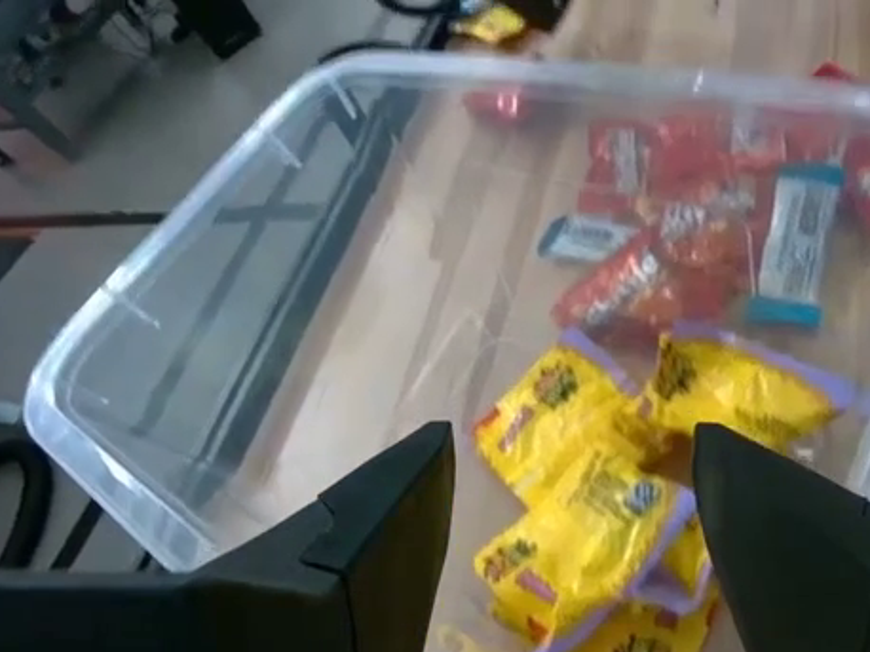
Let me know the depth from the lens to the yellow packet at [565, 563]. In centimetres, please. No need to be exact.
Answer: 22 cm
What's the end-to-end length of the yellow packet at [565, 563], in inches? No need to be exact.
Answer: 3 in
